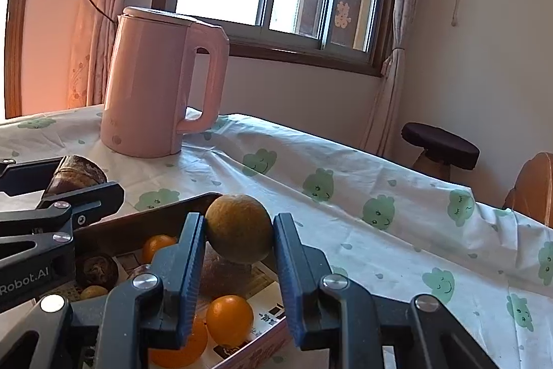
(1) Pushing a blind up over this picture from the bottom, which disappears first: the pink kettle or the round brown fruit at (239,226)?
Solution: The round brown fruit.
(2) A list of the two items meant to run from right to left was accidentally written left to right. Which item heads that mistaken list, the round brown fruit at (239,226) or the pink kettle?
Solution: The pink kettle.
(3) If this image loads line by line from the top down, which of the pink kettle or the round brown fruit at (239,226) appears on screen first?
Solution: The pink kettle.
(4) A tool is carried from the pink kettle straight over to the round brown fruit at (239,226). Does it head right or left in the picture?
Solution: Right.
